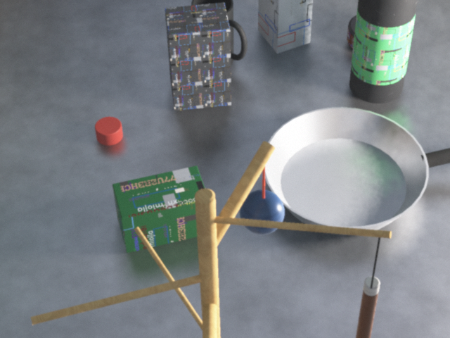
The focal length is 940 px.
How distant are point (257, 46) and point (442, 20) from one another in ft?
1.093

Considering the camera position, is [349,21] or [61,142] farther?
[349,21]

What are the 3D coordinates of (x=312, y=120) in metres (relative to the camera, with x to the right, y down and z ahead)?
(0.134, -0.075, 1.450)

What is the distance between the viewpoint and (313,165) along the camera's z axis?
142.8 cm

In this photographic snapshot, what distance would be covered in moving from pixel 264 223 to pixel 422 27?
982 millimetres

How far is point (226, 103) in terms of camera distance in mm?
1521

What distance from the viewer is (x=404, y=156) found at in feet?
4.646

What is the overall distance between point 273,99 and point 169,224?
0.334m

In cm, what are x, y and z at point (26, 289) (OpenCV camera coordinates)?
(-27.1, 16.3, 128.6)

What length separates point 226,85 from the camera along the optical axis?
149.3cm

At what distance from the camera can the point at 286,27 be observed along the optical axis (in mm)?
1577

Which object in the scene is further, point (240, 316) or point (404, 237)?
point (404, 237)

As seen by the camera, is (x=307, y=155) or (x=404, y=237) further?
(x=307, y=155)

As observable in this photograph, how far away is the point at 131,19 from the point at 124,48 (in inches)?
3.20

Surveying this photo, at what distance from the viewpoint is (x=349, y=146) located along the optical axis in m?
1.453

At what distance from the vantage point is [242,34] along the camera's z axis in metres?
1.513

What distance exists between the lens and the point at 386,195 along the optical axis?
1.385m
